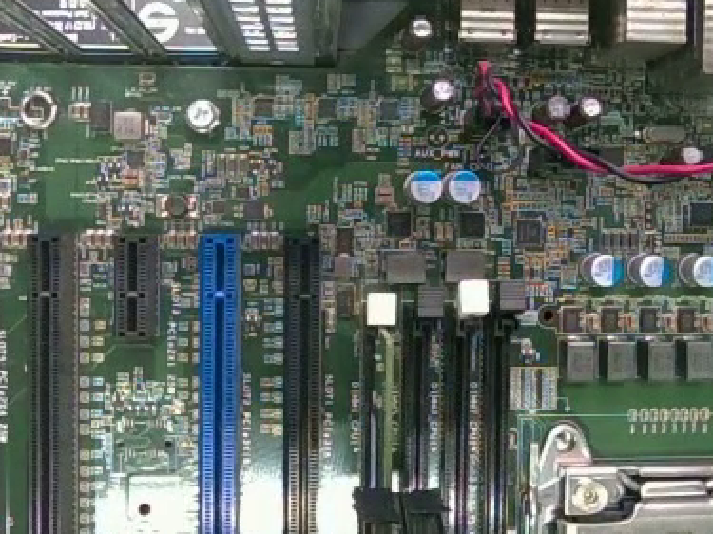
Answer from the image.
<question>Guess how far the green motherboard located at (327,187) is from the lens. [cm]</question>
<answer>Roughly 19.0 cm.</answer>
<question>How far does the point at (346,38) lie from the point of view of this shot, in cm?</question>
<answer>Roughly 18.8 cm.</answer>
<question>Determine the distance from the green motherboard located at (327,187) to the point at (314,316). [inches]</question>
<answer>Roughly 1.3 in.</answer>
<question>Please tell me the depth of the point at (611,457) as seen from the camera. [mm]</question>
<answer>Roughly 197 mm.</answer>
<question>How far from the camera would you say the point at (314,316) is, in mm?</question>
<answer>Roughly 188 mm.</answer>
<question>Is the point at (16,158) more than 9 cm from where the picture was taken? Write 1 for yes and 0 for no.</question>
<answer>1</answer>
